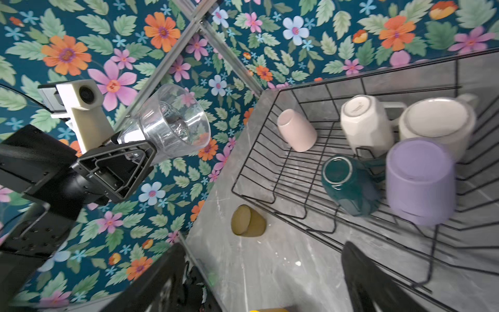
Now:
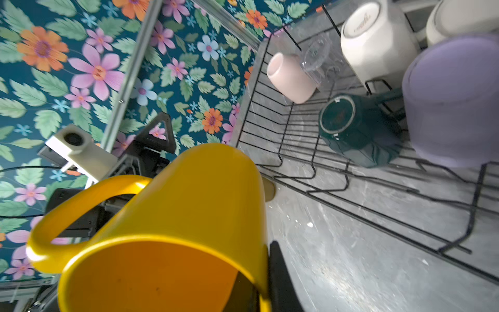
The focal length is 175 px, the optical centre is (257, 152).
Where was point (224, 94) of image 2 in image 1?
[224, 127]
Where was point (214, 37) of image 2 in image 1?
[224, 77]
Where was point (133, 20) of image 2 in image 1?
[158, 50]
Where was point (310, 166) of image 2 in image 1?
[302, 207]
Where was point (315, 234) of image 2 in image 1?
[303, 274]
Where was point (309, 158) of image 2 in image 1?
[302, 200]
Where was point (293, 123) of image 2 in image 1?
[288, 166]
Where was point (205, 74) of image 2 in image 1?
[210, 106]
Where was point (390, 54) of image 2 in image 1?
[375, 134]
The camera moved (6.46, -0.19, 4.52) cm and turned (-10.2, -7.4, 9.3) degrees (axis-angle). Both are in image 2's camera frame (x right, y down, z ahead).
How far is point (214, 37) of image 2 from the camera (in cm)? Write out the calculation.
Match in image 1: (224, 77)
Lens distortion: small, but non-square pixels can throw off triangulation
Estimated depth ~ 71.0 cm
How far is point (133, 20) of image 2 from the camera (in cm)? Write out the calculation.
Match in image 1: (158, 50)
Lens distortion: small, but non-square pixels can throw off triangulation
Estimated depth ~ 56.1 cm
